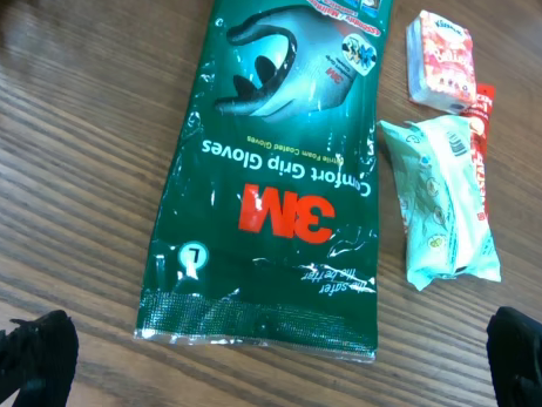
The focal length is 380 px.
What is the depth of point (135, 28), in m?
0.239
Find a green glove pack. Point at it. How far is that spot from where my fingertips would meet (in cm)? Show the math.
Where the fingertips would meet: pixel (286, 331), depth: about 9.5 cm
Green glove pack: pixel (259, 276), depth: about 21.6 cm
Forward = object depth - fingertip depth = 21.6 - 9.5 = 12.1 cm
Right of the fingertips: about -1.6 cm
Down from the fingertips: about 1.1 cm
Total distance = sqrt(forward^2 + right^2 + down^2) = sqrt(12.1^2 + (-1.6)^2 + 1.1^2) = 12.3 cm
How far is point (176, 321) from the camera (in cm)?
19.8
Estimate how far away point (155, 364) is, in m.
0.198
